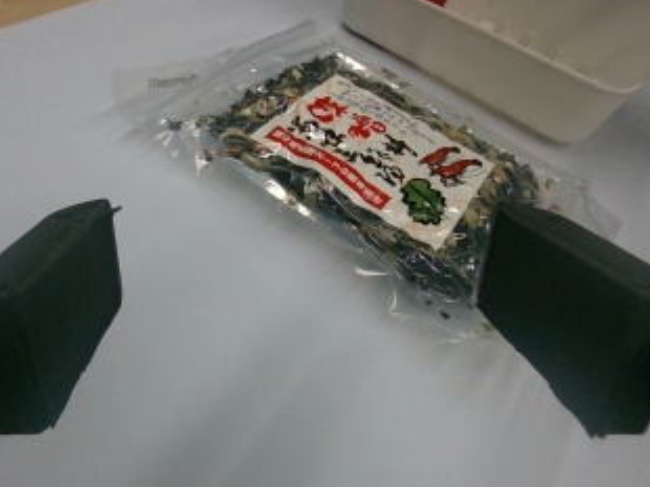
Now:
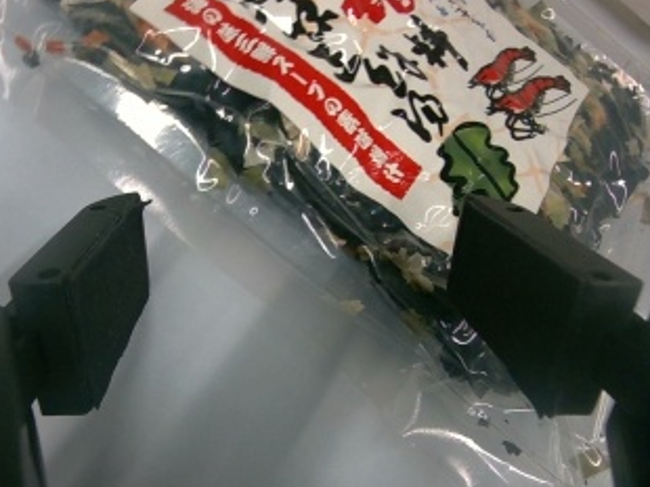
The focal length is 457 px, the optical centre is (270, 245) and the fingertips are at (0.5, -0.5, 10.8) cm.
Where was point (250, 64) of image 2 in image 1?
[304, 155]
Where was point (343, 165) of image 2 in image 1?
[351, 195]
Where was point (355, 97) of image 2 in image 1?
[355, 168]
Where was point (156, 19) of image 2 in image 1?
[261, 141]
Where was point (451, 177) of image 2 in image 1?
[408, 201]
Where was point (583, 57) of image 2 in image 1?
[493, 151]
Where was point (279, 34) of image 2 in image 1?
[317, 144]
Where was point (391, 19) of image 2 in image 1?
[373, 136]
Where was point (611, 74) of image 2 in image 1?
[512, 158]
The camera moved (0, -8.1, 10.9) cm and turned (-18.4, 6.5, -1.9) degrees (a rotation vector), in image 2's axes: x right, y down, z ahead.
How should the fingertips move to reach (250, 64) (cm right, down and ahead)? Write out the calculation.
In image 1: (304, 155)
Lens distortion: small
With the camera's turn undone = (304, 155) rotated by (18.4, -6.5, 1.9) degrees = (259, -13)
Shift in y = -13 - 64 = -77 px
Pixels from centre = -13 - 245 = -258 px
Depth = (focal length * move down - pixels from centre * move ahead) / shift = (457 * (-8.1) - (-258) * 10.9) / (-77) = (-3701.7 - (-2812.2)) / (-77) = -889.5 / (-77) = 11.6 cm
Right of the camera = (x - centre x) * depth / focal length = (250 - 270) * 11.6 / 457 = -0.5 cm
Down from the camera = (y - centre y) * depth / focal length = (64 - 245) * 11.6 / 457 = -4.6 cm
Offset = (right, down, depth) - fingertips = (-0.5, -4.6, 11.6) - (0.5, -0.5, 10.8) = (-1.0, -4.1, 0.8) cm
Between the fingers? no
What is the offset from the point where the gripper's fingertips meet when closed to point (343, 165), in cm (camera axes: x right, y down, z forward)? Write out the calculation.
In image 1: (351, 195)
Lens distortion: small
With the camera's turn undone = (351, 195) rotated by (18.4, -6.5, 1.9) degrees = (307, 39)
Shift in y = 39 - 165 = -126 px
Pixels from centre = 39 - 245 = -206 px
Depth = (focal length * move down - pixels from centre * move ahead) / shift = (457 * (-8.1) - (-206) * 10.9) / (-126) = (-3701.7 - (-2245.4)) / (-126) = -1456.3 / (-126) = 11.6 cm
Right of the camera = (x - centre x) * depth / focal length = (343 - 270) * 11.6 / 457 = 1.9 cm
Down from the camera = (y - centre y) * depth / focal length = (165 - 245) * 11.6 / 457 = -2.0 cm
Offset = (right, down, depth) - fingertips = (1.9, -2.0, 11.6) - (0.5, -0.5, 10.8) = (1.4, -1.5, 0.8) cm
Between the fingers? maybe
